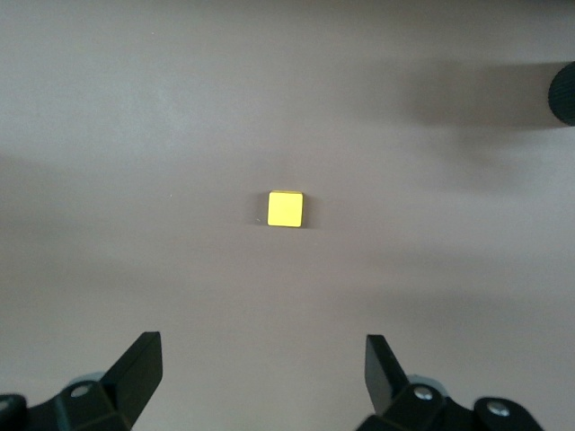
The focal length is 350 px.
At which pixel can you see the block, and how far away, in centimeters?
(285, 207), 51.7 centimeters

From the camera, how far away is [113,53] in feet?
1.789

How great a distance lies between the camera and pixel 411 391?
106mm

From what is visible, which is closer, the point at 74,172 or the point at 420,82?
the point at 420,82

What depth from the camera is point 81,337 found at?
619mm

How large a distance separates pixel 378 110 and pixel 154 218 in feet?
1.321

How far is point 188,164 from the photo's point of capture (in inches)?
22.25

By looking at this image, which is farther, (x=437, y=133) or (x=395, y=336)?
(x=395, y=336)

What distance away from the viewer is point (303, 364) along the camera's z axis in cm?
60.4

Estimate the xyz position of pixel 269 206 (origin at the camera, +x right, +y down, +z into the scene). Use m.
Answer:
(-0.031, -0.016, 0.518)

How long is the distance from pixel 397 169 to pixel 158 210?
39.6 centimetres

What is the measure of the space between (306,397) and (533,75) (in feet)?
2.092

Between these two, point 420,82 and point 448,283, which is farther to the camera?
point 448,283

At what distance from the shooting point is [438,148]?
54.2 centimetres

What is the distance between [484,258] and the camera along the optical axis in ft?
1.843

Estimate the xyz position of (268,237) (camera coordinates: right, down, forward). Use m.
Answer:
(-0.036, 0.034, 0.576)

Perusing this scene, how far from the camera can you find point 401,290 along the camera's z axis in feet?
1.892

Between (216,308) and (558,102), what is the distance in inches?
24.37
